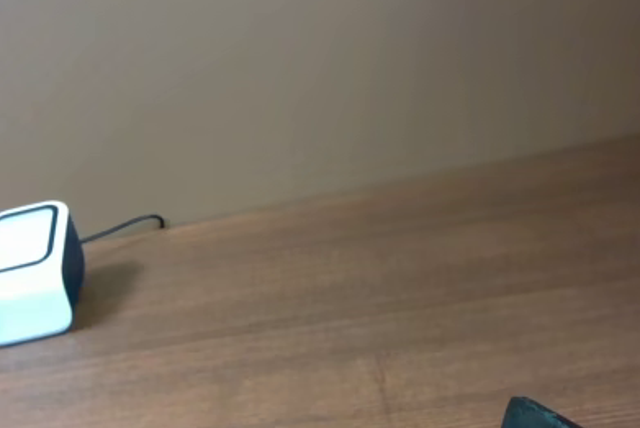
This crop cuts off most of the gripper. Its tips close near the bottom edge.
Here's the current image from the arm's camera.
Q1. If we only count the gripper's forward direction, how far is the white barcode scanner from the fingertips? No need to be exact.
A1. 34 centimetres

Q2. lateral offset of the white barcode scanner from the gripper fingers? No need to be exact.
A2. 19 centimetres to the left

